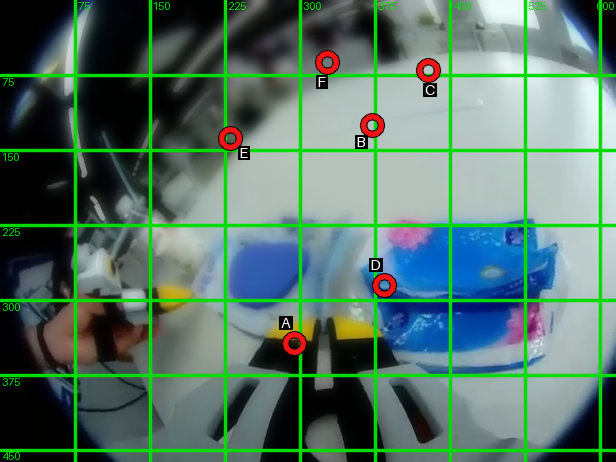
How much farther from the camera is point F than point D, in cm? 63.2 cm
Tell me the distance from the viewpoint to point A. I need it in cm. 7.7 cm
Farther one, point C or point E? Point E
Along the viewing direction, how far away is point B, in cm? 29.9 cm
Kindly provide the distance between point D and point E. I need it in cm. 427.6 cm
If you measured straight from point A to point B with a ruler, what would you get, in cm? 32.6 cm
